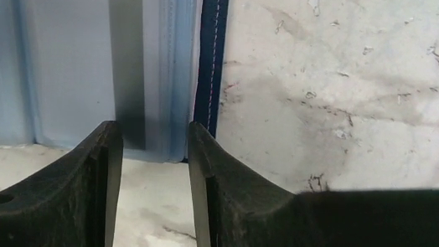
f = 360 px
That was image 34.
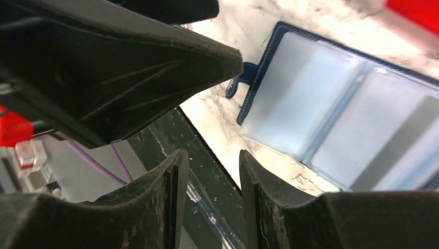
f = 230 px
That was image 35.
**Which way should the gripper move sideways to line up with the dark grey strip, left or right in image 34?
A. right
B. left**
B

